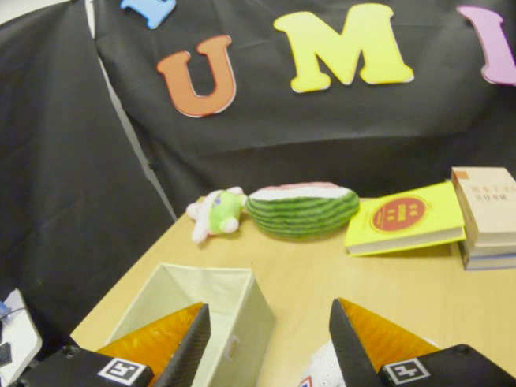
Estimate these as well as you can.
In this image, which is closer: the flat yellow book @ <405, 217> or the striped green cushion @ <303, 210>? the flat yellow book
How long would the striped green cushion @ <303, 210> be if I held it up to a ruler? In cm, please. 28.3 centimeters
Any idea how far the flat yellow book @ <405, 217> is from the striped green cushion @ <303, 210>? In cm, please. 23.5 centimeters
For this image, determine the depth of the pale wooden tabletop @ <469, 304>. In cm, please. 35.5 centimeters
